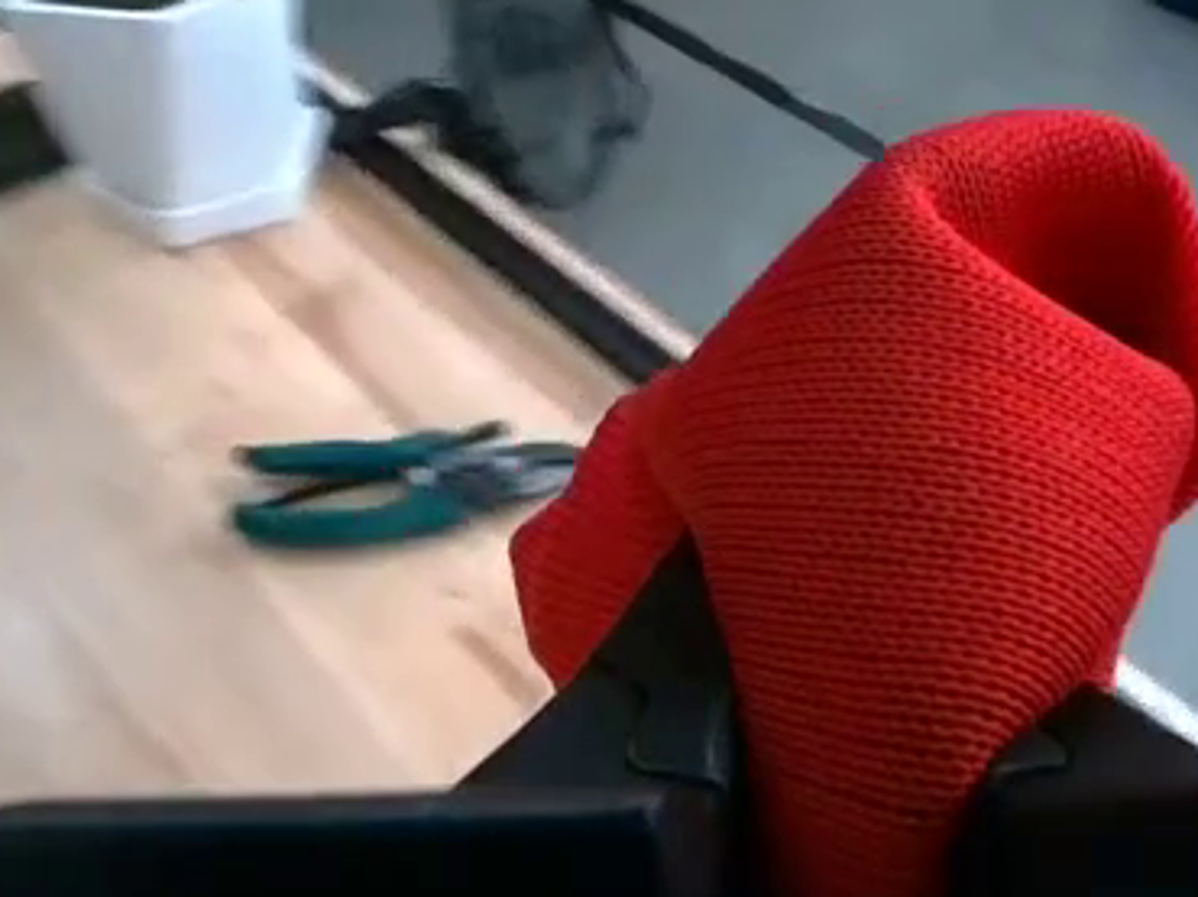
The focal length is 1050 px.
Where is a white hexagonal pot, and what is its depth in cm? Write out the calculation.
Location: (169, 85)
Edges: (37, 89), (296, 48)
Apparent size = √((296 - 37)² + (89 - 48)²) = 262 px
Real size ≈ 12.3 cm
Depth = focal length × real size / apparent size = 1050 × 12.3 / 262 = 49.3 cm
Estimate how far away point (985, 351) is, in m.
0.070
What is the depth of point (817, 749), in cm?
6.3
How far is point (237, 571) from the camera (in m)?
0.427
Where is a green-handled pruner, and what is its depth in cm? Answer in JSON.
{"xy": [464, 477], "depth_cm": 44.9}
